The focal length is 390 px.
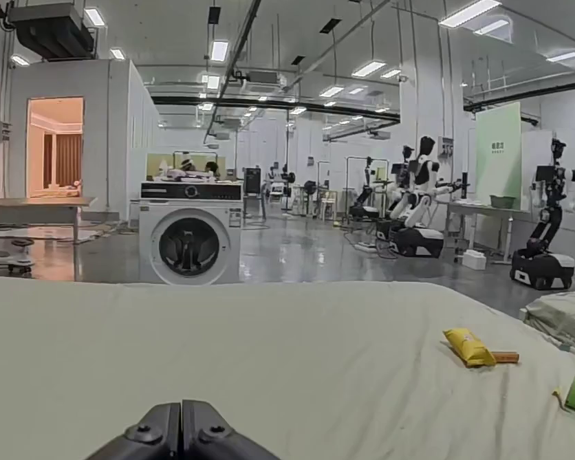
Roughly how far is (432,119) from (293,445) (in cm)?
754.2

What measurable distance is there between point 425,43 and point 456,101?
1.231 meters

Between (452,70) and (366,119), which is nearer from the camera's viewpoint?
(452,70)

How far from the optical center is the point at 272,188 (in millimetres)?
8447

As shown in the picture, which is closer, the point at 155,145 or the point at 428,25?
the point at 428,25

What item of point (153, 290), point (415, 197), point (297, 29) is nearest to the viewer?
point (153, 290)

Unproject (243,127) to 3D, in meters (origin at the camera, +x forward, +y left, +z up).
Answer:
(8.581, 0.940, 2.304)

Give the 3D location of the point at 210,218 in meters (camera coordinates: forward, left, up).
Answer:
(2.181, 0.435, 0.063)

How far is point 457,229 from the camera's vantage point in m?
6.833

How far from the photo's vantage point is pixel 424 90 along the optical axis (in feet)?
22.867

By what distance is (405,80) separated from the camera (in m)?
7.273

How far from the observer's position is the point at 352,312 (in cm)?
92.4

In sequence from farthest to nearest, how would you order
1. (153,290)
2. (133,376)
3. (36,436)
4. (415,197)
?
(415,197) → (153,290) → (133,376) → (36,436)

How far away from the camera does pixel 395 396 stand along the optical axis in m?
0.548

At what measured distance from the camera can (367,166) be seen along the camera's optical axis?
854.8 centimetres

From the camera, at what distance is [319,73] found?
9036 mm

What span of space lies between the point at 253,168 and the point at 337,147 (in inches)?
77.20

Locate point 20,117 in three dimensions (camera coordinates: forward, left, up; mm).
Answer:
(5853, 4830, 2180)

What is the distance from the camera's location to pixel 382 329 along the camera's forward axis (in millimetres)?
820

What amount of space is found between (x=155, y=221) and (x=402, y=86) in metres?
6.709

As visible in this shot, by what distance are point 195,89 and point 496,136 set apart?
6.697m

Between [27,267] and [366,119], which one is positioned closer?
[27,267]

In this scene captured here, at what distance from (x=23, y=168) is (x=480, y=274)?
7.467 m
